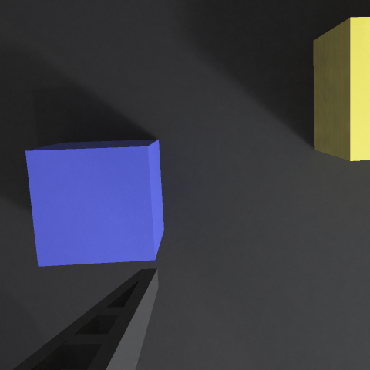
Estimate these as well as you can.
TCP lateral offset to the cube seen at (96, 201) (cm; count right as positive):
-7.3
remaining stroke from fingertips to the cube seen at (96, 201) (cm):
5.5
